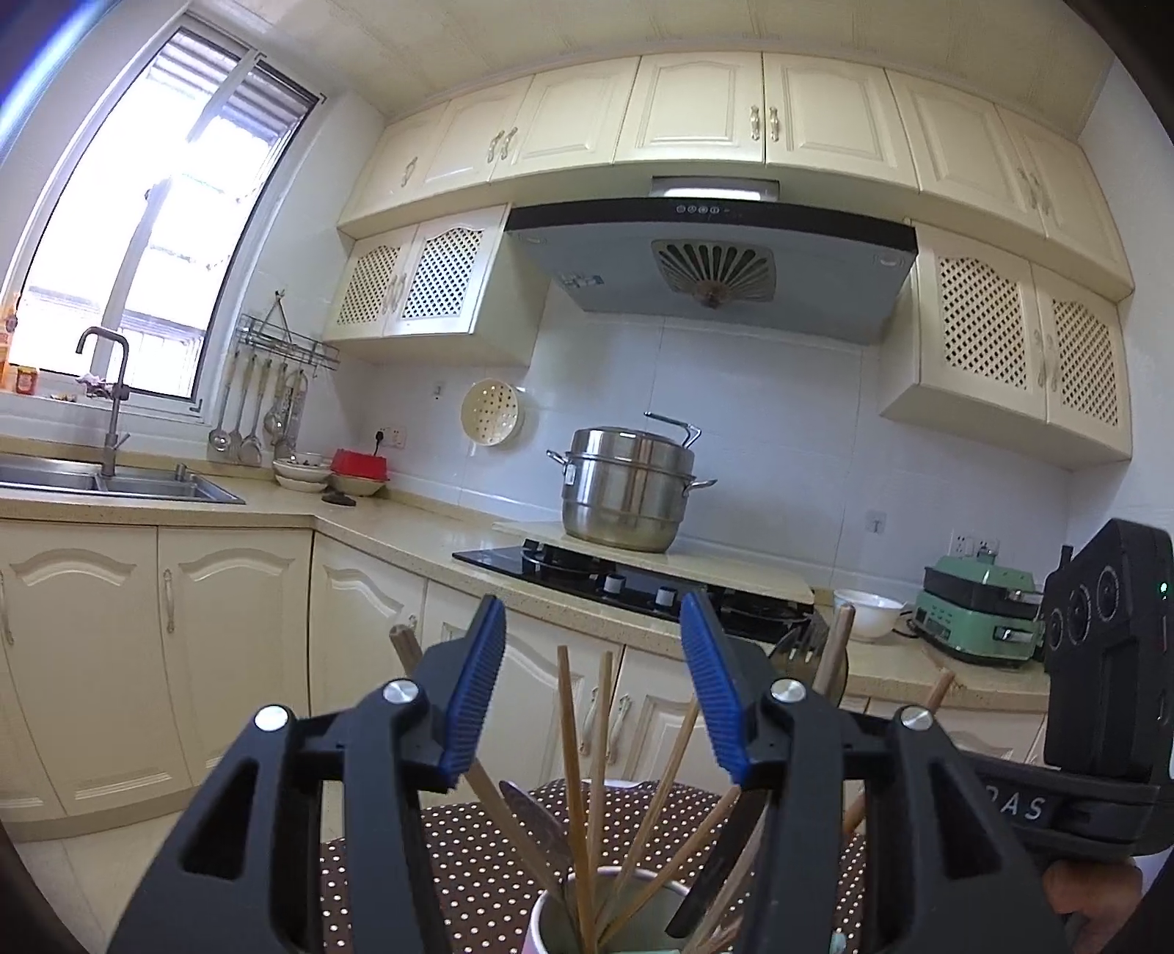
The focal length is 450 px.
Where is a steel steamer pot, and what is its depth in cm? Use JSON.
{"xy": [628, 487], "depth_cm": 90.6}
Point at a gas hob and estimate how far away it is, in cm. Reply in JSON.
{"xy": [630, 579], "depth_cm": 83.9}
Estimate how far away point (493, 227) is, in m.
1.136
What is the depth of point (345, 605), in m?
0.898
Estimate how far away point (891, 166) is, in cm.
62.7
